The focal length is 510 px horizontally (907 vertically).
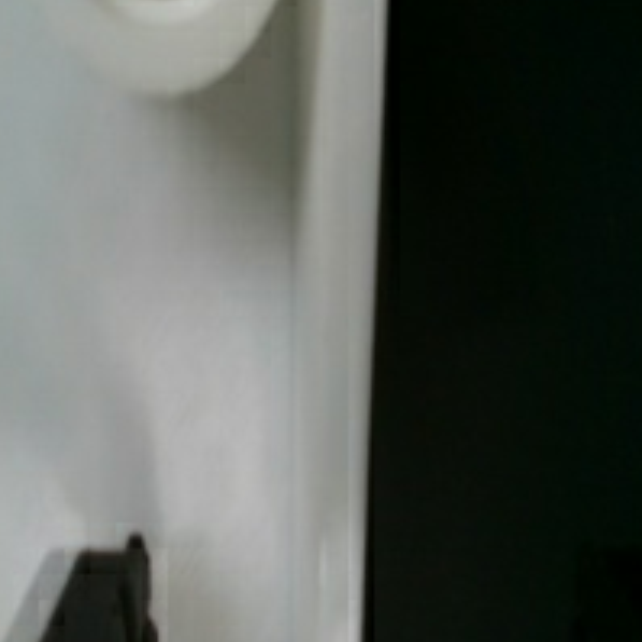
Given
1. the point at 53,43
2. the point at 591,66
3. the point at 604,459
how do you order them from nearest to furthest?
the point at 53,43 < the point at 591,66 < the point at 604,459

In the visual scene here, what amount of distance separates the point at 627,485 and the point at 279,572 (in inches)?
3.32

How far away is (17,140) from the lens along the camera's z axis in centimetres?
8.0

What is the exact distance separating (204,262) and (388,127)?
36mm

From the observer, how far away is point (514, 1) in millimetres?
93

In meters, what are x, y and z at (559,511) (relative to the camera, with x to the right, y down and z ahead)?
(0.056, 0.025, 0.119)

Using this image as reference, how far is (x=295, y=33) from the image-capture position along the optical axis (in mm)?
85

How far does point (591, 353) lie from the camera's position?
0.11 metres

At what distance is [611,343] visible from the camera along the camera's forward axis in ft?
0.37

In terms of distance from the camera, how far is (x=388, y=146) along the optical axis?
9.3 cm

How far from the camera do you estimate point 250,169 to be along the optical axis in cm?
8.8

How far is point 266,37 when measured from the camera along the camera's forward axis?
3.31 inches

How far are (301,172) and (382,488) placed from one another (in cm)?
4.2

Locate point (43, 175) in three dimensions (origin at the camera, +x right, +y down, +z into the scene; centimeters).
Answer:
(-4.4, -1.3, 8.1)

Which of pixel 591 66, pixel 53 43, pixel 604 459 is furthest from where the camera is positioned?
pixel 604 459

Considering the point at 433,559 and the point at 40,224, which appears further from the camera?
the point at 433,559

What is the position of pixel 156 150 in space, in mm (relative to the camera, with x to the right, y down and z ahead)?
(-27, -16, 84)

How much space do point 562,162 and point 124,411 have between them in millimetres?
88

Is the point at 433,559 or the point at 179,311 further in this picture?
the point at 433,559

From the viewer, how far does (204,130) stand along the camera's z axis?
8.5 centimetres

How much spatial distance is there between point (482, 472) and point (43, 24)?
0.312ft

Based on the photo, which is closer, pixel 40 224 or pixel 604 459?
pixel 40 224
